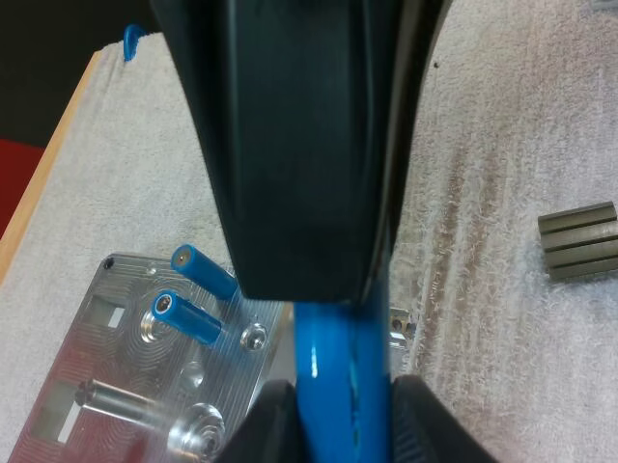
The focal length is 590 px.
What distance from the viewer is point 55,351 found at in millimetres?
527

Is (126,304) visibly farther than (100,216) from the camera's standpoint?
No

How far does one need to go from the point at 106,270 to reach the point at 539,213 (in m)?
0.32

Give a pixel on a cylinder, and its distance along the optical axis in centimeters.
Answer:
(345, 360), 9.1 centimeters

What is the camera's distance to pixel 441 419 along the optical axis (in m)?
0.08

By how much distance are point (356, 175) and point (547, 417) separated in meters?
0.28

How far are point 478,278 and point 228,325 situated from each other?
0.533 feet

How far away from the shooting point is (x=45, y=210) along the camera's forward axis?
0.64 metres

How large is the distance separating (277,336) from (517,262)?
156 millimetres

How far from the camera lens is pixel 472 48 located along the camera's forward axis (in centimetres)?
46.7

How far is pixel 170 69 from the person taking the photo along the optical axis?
2.167 feet

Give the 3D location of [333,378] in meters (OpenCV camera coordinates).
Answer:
(0.002, 0.021, 0.091)

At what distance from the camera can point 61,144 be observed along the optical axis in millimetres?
696

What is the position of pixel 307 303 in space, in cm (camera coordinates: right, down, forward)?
(-0.2, 1.0, 9.3)

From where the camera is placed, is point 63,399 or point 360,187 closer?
point 360,187

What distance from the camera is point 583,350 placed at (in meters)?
0.33

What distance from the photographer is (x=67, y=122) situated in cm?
71.4

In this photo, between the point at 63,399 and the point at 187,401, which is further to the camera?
the point at 63,399
